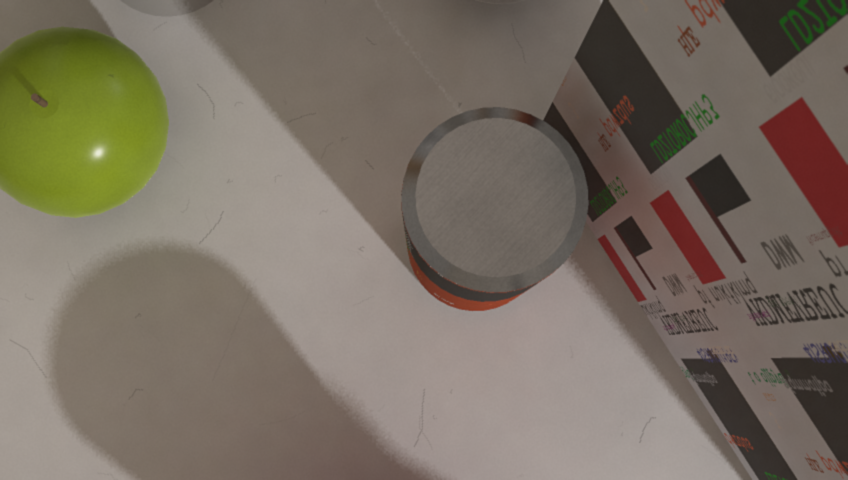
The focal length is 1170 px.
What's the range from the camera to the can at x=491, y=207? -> around 0.328 m
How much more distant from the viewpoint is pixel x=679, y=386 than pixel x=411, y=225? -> around 0.126 m
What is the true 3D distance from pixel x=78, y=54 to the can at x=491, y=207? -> around 0.170 m
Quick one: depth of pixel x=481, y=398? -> around 0.456 m
